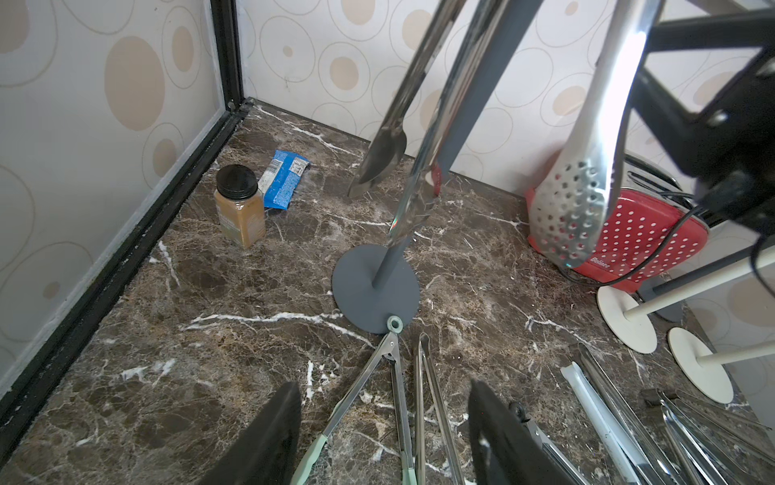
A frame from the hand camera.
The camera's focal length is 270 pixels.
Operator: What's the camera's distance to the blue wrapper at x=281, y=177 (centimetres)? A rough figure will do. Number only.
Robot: 45
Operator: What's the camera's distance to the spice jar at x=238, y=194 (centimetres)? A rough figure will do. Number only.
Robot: 31
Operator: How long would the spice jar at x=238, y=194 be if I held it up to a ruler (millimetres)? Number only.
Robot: 107
